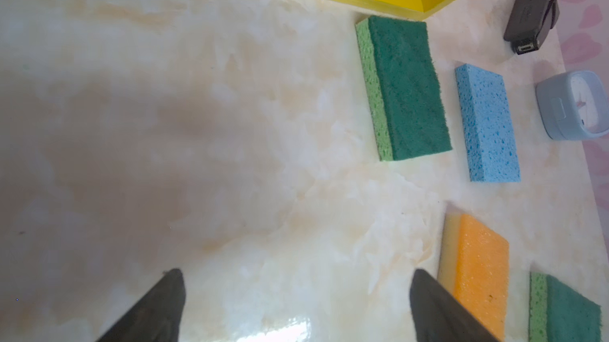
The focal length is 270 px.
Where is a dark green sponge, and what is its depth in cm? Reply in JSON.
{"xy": [399, 72], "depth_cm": 22.8}
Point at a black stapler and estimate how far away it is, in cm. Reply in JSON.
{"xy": [535, 12], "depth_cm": 36.8}
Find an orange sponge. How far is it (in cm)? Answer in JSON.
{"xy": [474, 267], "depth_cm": 22.8}
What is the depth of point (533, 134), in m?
0.371
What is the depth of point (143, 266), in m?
0.136
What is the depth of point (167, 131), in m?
0.153
